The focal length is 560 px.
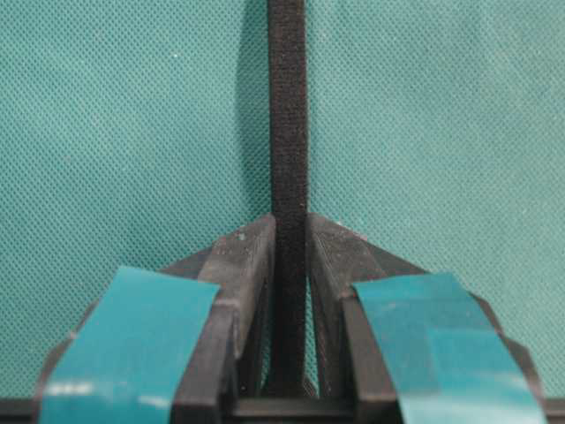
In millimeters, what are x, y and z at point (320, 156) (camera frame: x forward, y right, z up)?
(151, 12, 14)

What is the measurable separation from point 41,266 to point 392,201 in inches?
3.70

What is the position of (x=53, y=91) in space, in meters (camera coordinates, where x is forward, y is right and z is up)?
(0.147, -0.058, 0.031)

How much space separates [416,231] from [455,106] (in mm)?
35

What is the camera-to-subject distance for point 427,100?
15.1 centimetres

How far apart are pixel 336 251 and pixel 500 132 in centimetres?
7.0

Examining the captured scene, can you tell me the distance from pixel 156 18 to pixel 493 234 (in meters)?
0.11

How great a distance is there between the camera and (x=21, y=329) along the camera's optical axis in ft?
0.48

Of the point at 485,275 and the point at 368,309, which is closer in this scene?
the point at 368,309

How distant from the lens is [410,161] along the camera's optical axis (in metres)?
0.15

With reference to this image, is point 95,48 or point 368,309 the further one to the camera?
point 95,48

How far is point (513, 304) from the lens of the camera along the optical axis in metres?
0.15

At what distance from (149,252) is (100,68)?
50mm

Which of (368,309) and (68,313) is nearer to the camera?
(368,309)

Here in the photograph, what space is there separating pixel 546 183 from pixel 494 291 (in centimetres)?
3.2

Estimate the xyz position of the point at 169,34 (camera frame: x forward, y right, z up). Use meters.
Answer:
(0.147, -0.027, 0.045)

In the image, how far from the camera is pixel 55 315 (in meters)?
0.15

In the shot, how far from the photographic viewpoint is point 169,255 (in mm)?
159

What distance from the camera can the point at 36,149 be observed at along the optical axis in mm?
146

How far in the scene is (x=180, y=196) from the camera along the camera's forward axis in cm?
14.7

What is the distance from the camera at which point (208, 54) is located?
14.7 centimetres
